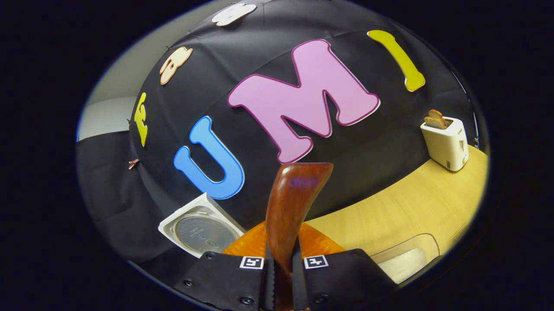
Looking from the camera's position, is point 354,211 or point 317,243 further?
point 354,211

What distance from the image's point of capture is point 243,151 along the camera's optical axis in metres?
0.419

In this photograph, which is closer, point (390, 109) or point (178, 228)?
point (178, 228)

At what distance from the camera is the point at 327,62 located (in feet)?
0.882

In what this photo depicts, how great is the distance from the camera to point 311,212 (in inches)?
21.70

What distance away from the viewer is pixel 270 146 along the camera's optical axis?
403 millimetres

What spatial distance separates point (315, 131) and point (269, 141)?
132 mm

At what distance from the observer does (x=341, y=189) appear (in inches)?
18.29

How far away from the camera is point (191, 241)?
27.4 cm

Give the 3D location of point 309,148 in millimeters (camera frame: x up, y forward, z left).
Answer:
(37, 393, -89)

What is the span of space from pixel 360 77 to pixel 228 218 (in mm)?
560

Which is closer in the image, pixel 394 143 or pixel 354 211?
pixel 394 143

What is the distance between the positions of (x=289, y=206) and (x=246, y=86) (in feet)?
1.250

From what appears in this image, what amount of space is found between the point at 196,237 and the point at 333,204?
51.1cm

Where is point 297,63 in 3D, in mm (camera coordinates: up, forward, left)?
(295, 286, -51)

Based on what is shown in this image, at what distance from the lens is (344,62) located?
0.259m

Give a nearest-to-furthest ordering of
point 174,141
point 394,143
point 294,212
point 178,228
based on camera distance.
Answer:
1. point 294,212
2. point 178,228
3. point 394,143
4. point 174,141

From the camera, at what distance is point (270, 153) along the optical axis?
1.360 feet

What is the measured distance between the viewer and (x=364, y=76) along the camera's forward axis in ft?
0.873

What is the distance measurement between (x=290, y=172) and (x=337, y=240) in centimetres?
49.9

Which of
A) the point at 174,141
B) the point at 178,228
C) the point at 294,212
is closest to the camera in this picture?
the point at 294,212

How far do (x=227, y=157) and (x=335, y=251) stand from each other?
1.382 feet

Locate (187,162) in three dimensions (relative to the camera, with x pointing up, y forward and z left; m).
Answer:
(-0.014, 0.478, 0.367)
